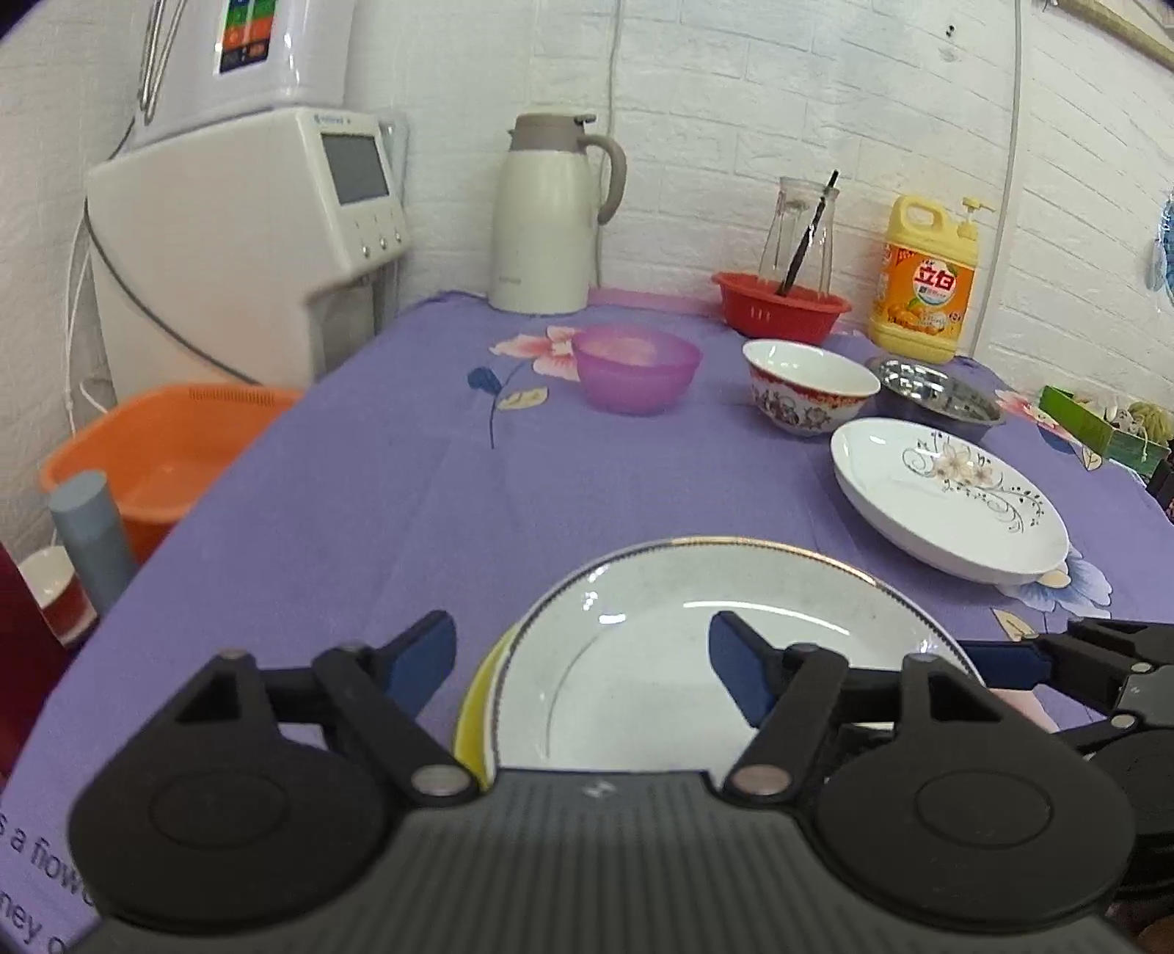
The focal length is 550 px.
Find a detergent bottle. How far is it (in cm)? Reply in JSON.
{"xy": [929, 283], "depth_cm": 63.2}
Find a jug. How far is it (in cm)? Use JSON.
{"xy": [551, 221], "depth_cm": 59.1}
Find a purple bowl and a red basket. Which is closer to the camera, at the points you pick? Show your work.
Purple bowl: at (635, 368), depth ≈ 37.5 cm
Red basket: at (778, 309), depth ≈ 59.4 cm
Comparison: 37.5 < 59.4
Closer to the camera: purple bowl
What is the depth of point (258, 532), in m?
0.25
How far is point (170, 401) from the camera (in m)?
0.55
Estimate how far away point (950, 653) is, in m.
0.17
